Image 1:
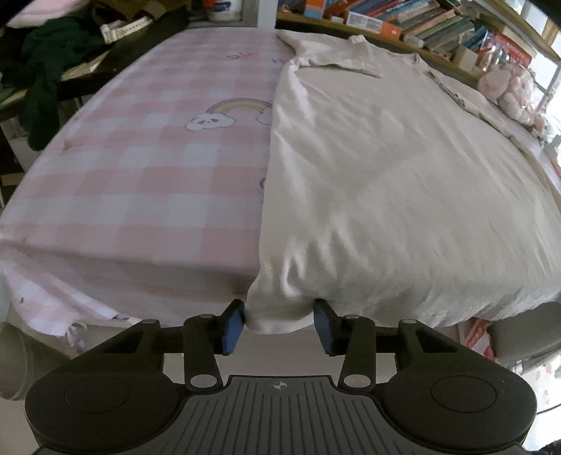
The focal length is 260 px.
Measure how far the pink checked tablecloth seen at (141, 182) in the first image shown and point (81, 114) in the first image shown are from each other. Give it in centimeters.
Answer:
16.1
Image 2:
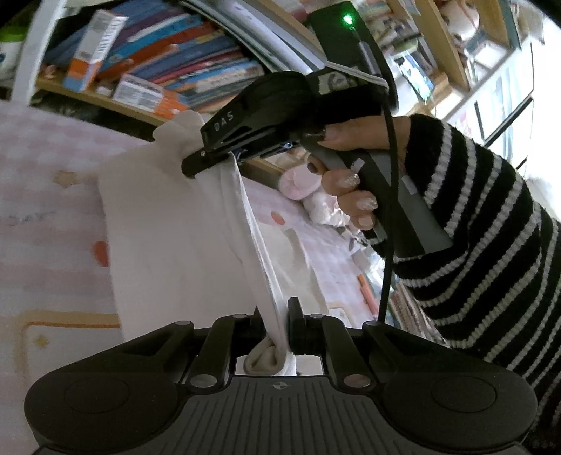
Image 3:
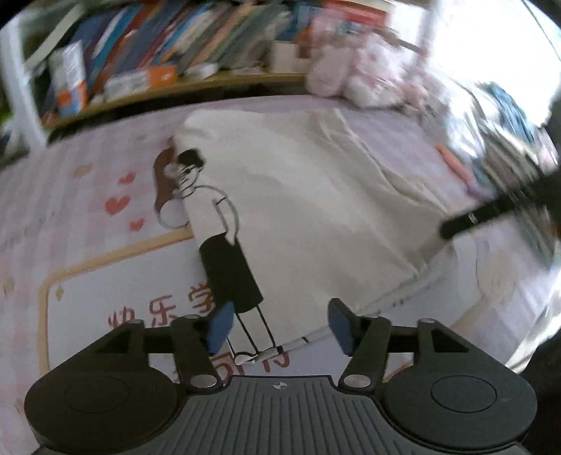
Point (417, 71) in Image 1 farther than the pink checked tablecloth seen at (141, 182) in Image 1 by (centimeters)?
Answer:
24.9
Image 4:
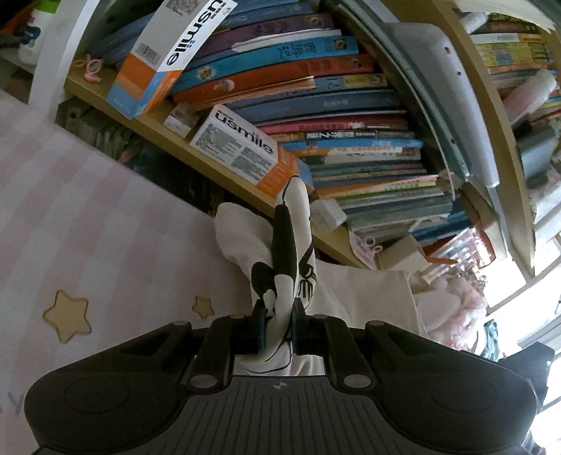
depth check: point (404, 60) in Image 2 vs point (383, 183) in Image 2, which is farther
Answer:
point (404, 60) in Image 2
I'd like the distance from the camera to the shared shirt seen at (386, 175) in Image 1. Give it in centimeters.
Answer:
17.7
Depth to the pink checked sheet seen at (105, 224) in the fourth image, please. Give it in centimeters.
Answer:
17.1
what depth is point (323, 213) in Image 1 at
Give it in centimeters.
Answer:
14.1
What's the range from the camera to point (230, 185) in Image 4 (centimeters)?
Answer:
26.6
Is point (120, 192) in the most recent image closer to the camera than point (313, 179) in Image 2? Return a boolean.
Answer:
true
